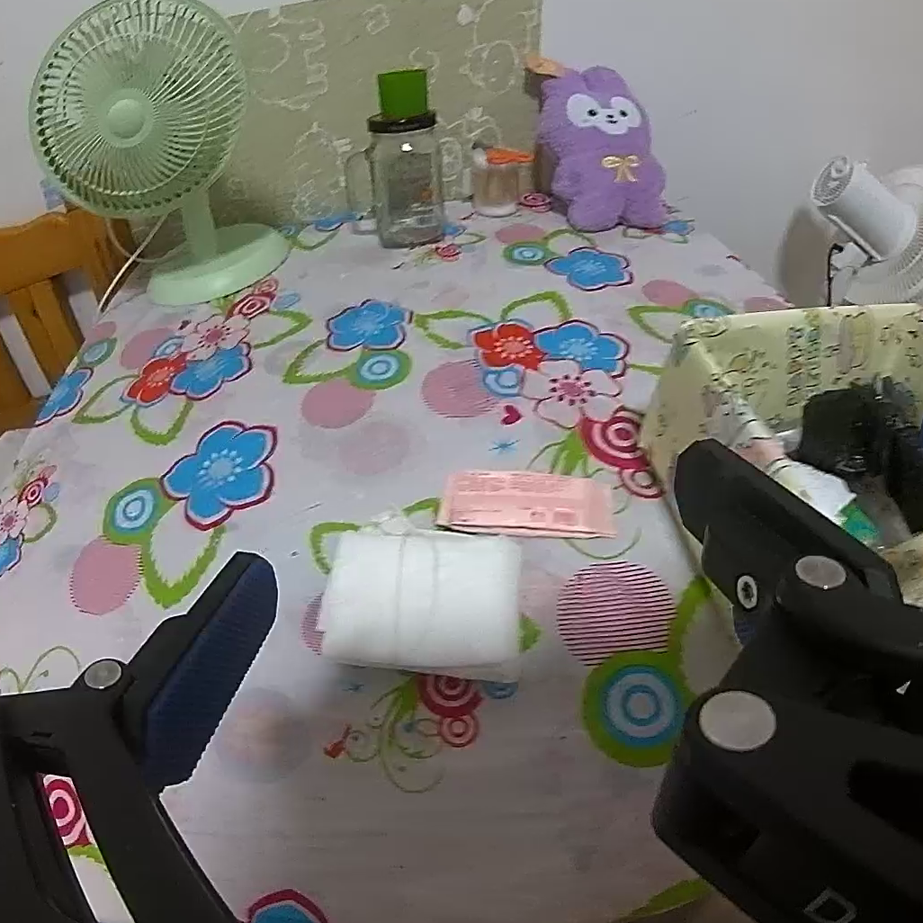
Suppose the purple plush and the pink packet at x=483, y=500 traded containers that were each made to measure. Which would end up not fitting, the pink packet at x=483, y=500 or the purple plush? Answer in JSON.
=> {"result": "the purple plush"}
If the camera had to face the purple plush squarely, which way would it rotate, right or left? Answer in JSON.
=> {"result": "right"}
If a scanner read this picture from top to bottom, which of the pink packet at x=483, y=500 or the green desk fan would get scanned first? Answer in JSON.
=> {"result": "the green desk fan"}
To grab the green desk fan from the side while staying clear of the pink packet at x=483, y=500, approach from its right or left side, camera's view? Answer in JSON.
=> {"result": "left"}
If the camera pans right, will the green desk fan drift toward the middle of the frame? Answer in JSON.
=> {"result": "no"}
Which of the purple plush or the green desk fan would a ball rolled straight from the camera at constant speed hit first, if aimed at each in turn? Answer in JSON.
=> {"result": "the green desk fan"}
